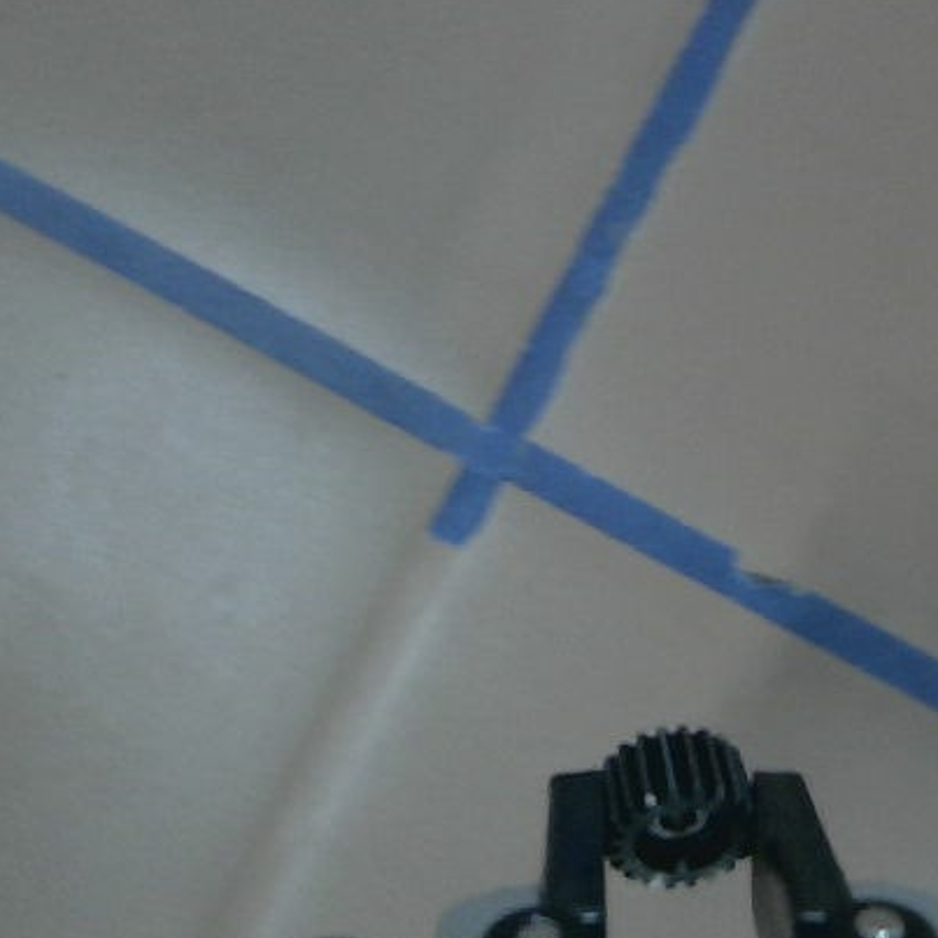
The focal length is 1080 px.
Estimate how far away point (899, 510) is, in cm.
22.9
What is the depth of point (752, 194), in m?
0.226
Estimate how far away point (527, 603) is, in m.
0.229
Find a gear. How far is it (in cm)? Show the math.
Location: (676, 783)
Opposite edges: (674, 731), (682, 882)
Size in pixels = √((682 - 674)² + (882 - 731)²) = 151 px
Real size ≈ 2.1 cm
Depth = focal length × real size / size in pixels = 1080 × 2.1 / 151 = 15.0 cm
